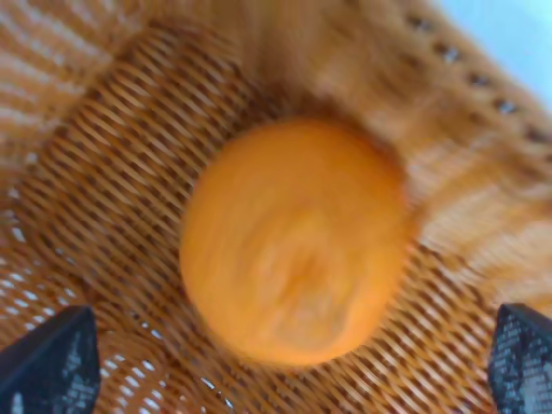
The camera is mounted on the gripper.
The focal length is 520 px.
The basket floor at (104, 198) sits 8.9 inches from the camera.
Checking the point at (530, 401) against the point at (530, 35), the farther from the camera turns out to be the point at (530, 35).
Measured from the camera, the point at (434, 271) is 8.8 inches away.
